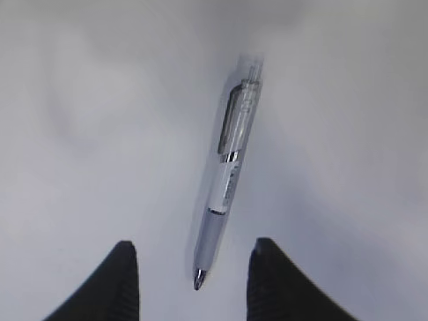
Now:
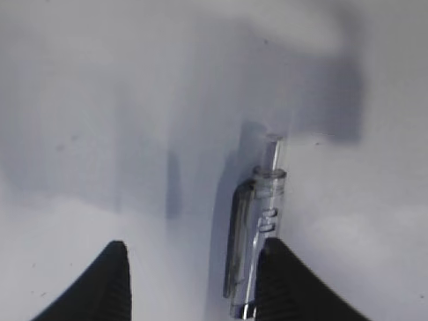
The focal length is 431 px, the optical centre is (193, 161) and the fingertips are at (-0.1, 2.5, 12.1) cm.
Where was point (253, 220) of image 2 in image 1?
[238, 104]
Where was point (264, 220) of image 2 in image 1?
[244, 105]
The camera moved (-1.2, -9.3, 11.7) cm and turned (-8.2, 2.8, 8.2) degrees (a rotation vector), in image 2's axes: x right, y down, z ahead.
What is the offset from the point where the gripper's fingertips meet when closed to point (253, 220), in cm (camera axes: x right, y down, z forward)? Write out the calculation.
In image 1: (238, 104)
Lens distortion: small
Without the rotation = (238, 104) rotated by (8.2, -2.8, -8.2) degrees = (205, 36)
Shift in y = 36 − 220 = -184 px
Pixels from centre = 36 − 161 = -125 px
Depth = (focal length × move down − pixels from centre × move ahead) ÷ shift = (431 × (-9.3) − (-125) × 11.7) ÷ (-184) = (-4008.3 − (-1462.5)) ÷ (-184) = -2545.8 ÷ (-184) = 13.8 cm
Right of the camera = (x − centre x) × depth ÷ focal length = (253 − 193) × 13.8 ÷ 431 = 1.9 cm
Down from the camera = (y − centre y) × depth ÷ focal length = (220 − 161) × 13.8 ÷ 431 = 1.9 cm
From the fingertips = (right, down, depth) − fingertips = (1.9, 1.9, 13.8) − (-0.1, 2.5, 12.1) = (2.0, -0.6, 1.7) cm
Between the fingers? no
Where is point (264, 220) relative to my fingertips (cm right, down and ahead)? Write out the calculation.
In image 1: (244, 105)
Lens distortion: small
Without the rotation = (244, 105) rotated by (8.2, -2.8, -8.2) degrees = (211, 36)
Shift in y = 36 − 220 = -184 px
Pixels from centre = 36 − 161 = -125 px
Depth = (focal length × move down − pixels from centre × move ahead) ÷ shift = (431 × (-9.3) − (-125) × 11.7) ÷ (-184) = (-4008.3 − (-1462.5)) ÷ (-184) = -2545.8 ÷ (-184) = 13.8 cm
Right of the camera = (x − centre x) × depth ÷ focal length = (264 − 193) × 13.8 ÷ 431 = 2.3 cm
Down from the camera = (y − centre y) × depth ÷ focal length = (220 − 161) × 13.8 ÷ 431 = 1.9 cm
From the fingertips = (right, down, depth) − fingertips = (2.3, 1.9, 13.8) − (-0.1, 2.5, 12.1) = (2.4, -0.6, 1.7) cm
Between the fingers? no
